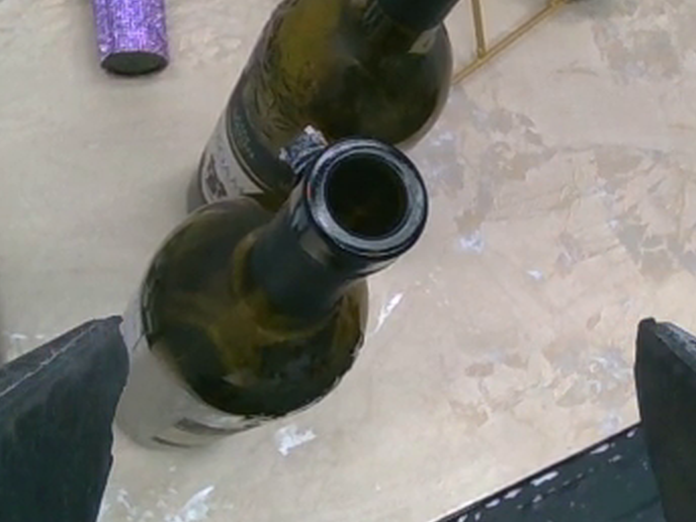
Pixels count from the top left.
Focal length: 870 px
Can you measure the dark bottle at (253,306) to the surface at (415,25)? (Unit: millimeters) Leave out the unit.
105
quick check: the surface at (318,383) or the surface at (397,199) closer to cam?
surface at (397,199)
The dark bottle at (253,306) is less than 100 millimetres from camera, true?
no
